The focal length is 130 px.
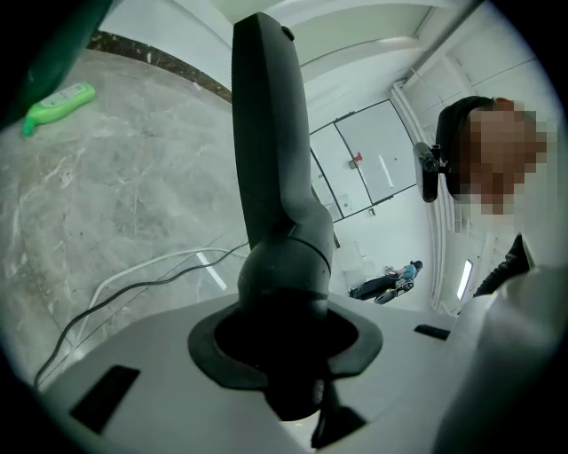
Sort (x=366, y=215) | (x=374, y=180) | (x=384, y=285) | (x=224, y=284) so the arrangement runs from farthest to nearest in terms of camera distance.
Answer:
(x=366, y=215) → (x=384, y=285) → (x=374, y=180) → (x=224, y=284)

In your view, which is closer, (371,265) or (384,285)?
(384,285)

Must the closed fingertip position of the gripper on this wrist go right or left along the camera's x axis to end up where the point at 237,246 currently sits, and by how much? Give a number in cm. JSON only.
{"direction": "left", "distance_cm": 16.9}

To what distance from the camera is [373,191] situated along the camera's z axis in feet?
5.07

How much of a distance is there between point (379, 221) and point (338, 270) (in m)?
1.51

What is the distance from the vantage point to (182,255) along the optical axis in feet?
0.95

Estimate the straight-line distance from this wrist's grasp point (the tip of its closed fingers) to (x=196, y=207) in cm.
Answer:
39.8

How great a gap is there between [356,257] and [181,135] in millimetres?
2851

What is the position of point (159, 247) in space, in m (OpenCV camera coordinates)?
(-0.284, 0.055, 0.245)

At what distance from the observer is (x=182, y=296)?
0.812 ft

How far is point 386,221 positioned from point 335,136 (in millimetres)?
2094

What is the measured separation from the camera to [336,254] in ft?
8.82

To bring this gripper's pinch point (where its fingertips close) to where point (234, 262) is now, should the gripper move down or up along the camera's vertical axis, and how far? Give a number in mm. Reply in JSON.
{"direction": "down", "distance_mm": 75}

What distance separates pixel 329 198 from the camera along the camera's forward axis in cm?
272.0

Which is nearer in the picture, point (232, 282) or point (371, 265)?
point (232, 282)

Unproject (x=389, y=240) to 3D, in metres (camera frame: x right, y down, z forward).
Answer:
(2.504, 0.386, 2.629)

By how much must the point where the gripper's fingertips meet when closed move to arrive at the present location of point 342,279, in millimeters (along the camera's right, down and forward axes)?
(1071, 943, 2069)

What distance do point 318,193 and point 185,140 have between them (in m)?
2.64

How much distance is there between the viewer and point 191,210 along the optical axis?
0.36 meters

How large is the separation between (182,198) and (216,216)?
0.427 feet

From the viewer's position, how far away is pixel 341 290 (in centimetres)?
179.7

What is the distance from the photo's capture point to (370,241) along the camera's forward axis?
277.7 cm

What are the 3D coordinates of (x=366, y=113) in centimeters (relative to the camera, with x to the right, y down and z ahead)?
(107.2, -140.4, 122.5)

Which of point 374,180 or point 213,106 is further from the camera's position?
point 374,180

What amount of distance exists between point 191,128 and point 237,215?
1.502ft

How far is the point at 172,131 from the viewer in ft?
1.18

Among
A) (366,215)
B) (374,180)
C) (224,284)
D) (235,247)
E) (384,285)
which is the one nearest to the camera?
(224,284)
